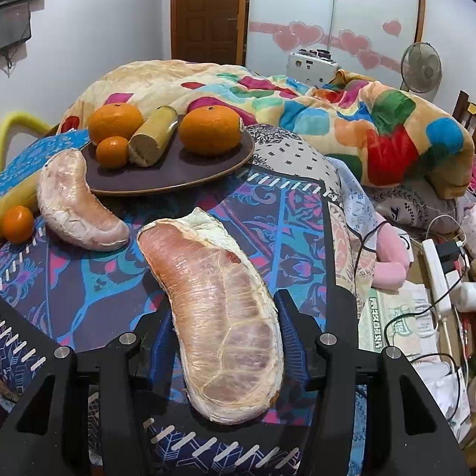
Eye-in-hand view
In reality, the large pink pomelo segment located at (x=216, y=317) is 4.4 cm wide.
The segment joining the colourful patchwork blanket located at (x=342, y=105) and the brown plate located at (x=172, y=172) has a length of 72.2 cm.
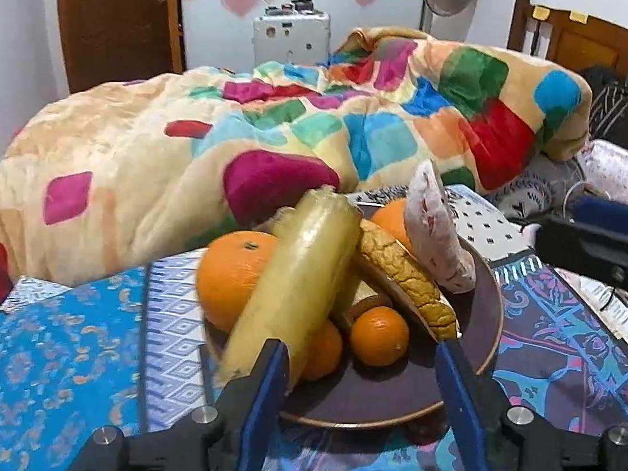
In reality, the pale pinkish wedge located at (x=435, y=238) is 2.4 cm wide.
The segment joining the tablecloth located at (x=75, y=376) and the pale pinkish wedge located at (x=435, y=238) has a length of 25.1 cm.
